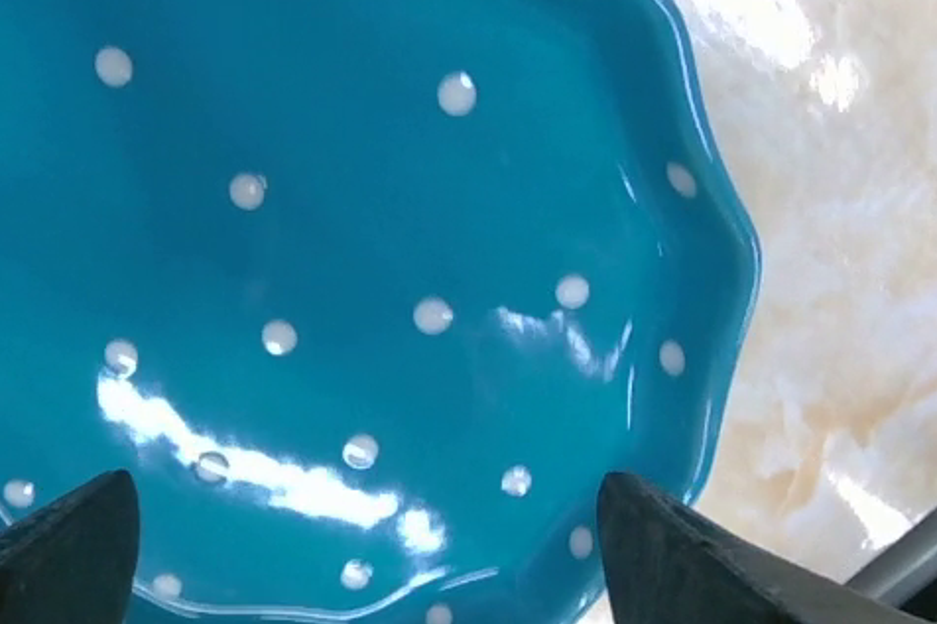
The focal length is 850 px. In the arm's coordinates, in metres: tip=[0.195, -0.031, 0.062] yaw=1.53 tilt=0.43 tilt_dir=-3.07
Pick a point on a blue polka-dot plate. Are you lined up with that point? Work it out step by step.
Blue polka-dot plate: pixel (235, 207)
Where the gripper would land: (380, 380)
Offset right in the picture ≈ -0.030 m
Offset up in the picture ≈ 0.039 m
Picture right, in the arm's axes = (cos(yaw), sin(yaw)) = (cos(1.53), sin(1.53)) = (0.041, 0.999)
Picture up, in the arm's axes = (-sin(yaw), cos(yaw)) = (-0.999, 0.041)
Move = offset right × picture right + offset up × picture up = -0.030 × (0.041, 0.999) + 0.039 × (-0.999, 0.041) = (-0.040, -0.028) m
Goal = tip + move = (0.195, -0.031) + (-0.040, -0.028) = (0.155, -0.059) m
Length of the move = √((-0.040)² + (-0.028)²) = 0.049 m
Lined up (within 0.02 m)? 0.049 ≥ 0.02, so no
